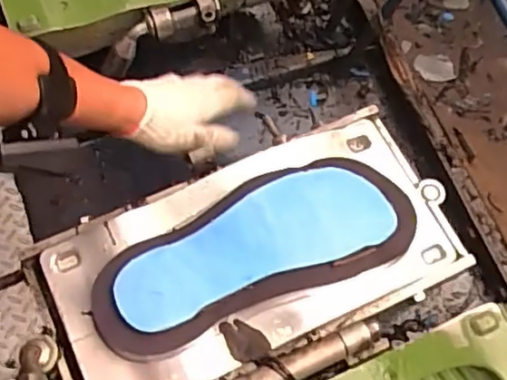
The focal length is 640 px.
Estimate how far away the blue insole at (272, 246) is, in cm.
57.3
